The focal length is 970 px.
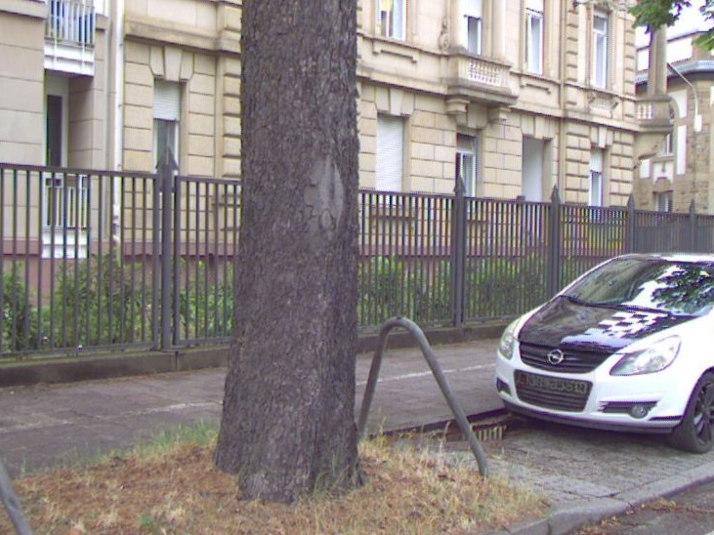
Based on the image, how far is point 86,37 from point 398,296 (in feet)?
22.6

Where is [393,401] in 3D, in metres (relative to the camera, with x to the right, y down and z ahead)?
(0.30, 1.11, 8.49)

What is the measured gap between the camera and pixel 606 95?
2870cm

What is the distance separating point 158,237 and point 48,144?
9.40 m

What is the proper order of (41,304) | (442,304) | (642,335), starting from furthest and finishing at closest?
1. (442,304)
2. (41,304)
3. (642,335)

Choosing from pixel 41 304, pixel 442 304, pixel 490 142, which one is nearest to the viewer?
pixel 41 304

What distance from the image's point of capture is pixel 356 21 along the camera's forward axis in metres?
5.03

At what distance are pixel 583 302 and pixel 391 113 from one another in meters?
14.0

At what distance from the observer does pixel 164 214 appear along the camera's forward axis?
9.69 metres

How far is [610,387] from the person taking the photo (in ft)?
24.5

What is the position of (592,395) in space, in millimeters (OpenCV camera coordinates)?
(1728, 916, 7511)

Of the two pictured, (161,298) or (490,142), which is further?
(490,142)

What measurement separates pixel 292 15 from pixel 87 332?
7.22 m

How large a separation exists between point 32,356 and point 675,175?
36.2m

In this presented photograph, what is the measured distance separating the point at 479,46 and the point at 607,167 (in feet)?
22.1

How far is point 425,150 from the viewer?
889 inches

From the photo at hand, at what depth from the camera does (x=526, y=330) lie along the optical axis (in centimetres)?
800

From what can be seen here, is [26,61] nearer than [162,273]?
No

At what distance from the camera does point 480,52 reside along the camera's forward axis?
76.8 feet

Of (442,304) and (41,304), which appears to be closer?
(41,304)

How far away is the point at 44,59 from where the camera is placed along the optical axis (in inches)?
593

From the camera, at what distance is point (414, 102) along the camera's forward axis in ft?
73.0

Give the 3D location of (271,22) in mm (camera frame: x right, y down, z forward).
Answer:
(-430, -1165, 4749)
